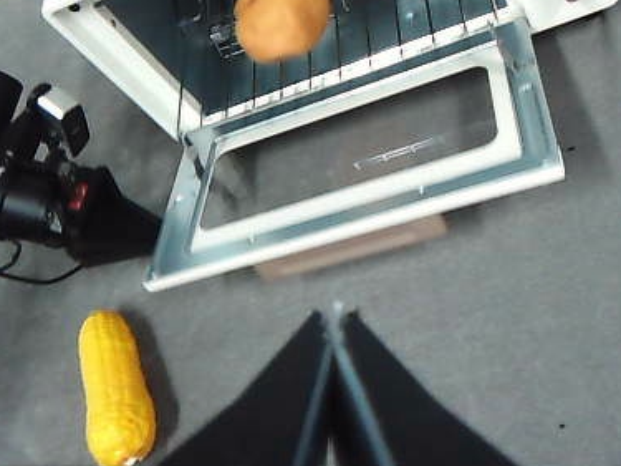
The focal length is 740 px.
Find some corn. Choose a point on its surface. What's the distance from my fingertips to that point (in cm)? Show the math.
Where the fingertips would meet: pixel (338, 327), depth ≈ 13.4 cm
Corn: pixel (121, 417), depth ≈ 50.2 cm
Ahead = object depth − fingertip depth = 50.2 − 13.4 = 36.8 cm
Right of the fingertips ≈ -14.6 cm
Down from the fingertips ≈ 13.1 cm
Straight-line distance = √(ahead² + right² + down²) = √(36.8² + (-14.6)² + 13.1²) = 41.7 cm
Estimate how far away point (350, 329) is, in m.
0.120
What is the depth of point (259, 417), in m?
0.091
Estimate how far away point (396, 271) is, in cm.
51.6
